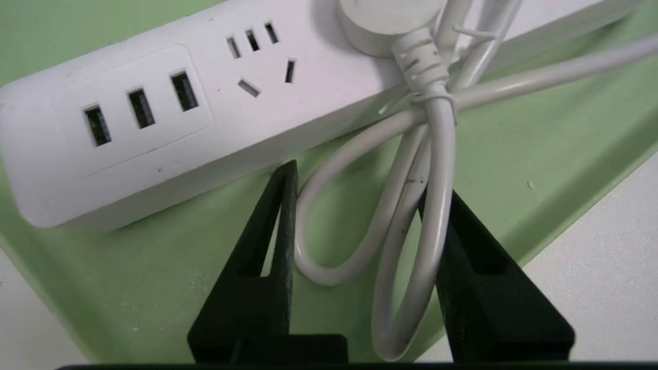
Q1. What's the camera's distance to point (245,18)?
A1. about 10.7cm

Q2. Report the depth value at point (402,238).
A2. about 11.5cm

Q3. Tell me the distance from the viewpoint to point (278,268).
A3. about 8.9cm

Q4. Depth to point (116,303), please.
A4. about 12.3cm

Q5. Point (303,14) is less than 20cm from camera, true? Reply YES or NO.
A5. YES

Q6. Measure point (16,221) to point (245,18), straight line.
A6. about 11.3cm

